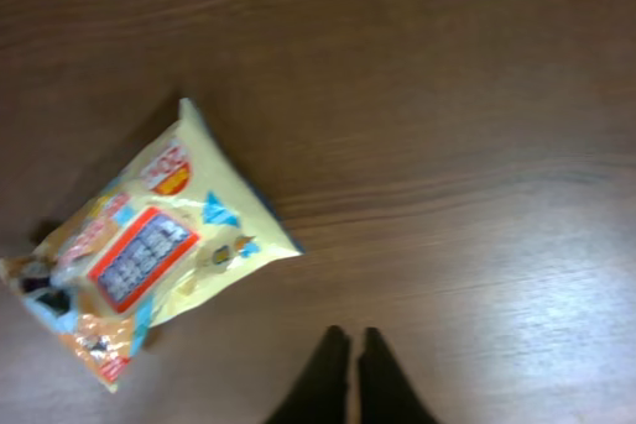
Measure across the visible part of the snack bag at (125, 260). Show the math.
Real size ≈ 18.4 cm
Opposite edges: (43, 322), (239, 177)
Size in the image = √((239 − 43)² + (322 − 177)²) = 244 px
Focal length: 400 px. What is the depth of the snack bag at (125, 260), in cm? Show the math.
Distance = focal length × real size / size in the image = 400 × 18.4 / 244 = 30.2 cm
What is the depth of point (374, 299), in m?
0.34
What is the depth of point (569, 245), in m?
0.33
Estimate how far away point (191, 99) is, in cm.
29.7
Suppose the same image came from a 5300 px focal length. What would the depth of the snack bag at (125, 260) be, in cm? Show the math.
Distance = focal length × real size / size in the image = 5300 × 18.4 / 244 = 399.7 cm
